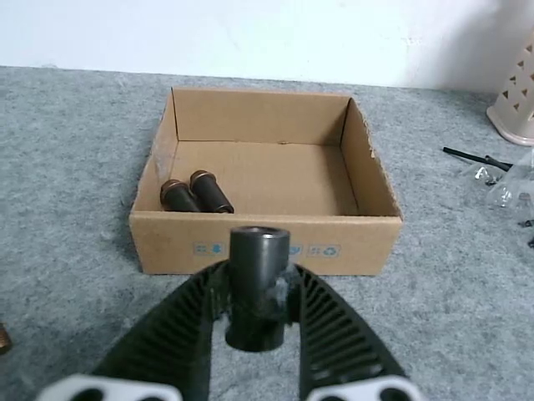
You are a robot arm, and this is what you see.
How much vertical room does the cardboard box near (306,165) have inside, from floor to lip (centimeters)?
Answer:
4.9
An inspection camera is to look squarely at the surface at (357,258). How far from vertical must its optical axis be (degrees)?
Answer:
90
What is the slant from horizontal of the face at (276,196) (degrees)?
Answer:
0
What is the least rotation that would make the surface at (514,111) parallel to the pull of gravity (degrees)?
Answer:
5
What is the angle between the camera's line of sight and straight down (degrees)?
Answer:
47
